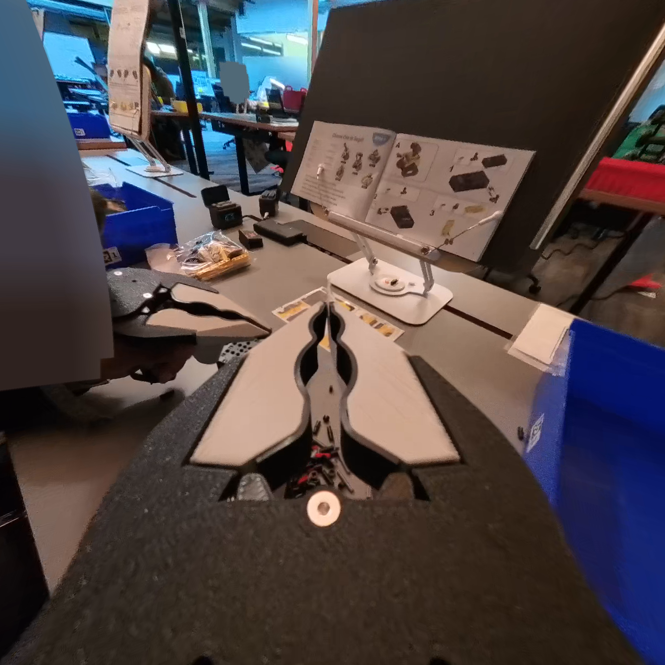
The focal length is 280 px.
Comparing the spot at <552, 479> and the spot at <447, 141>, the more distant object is the spot at <447, 141>.
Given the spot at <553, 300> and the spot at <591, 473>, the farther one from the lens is the spot at <553, 300>.
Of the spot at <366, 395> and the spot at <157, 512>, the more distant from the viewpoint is the spot at <366, 395>.
